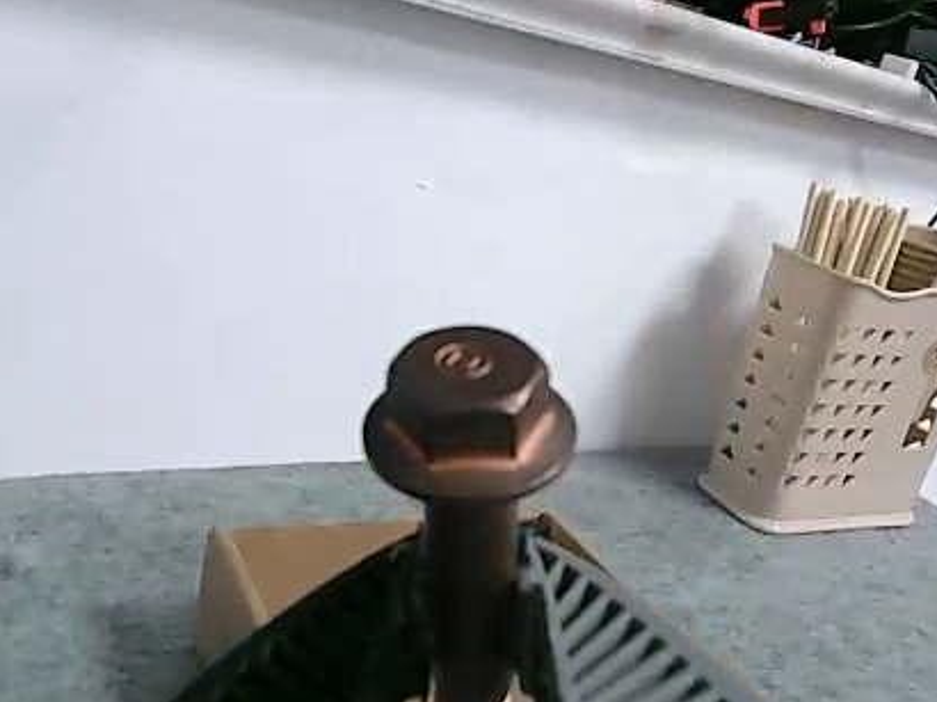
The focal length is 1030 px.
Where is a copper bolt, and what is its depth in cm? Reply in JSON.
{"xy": [469, 421], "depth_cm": 9.6}
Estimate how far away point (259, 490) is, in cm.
54.2
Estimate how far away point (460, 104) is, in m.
0.544
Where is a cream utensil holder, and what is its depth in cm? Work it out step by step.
Position in the image: (853, 392)
Endpoints: (807, 532), (884, 290)
Apparent size = sqrt((884 - 807)^2 + (532 - 290)^2) = 254 px
Real size ≈ 16.4 cm
Distance = focal length * real size / apparent size = 1030 * 16.4 / 254 = 66.5 cm
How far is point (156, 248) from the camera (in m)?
0.487
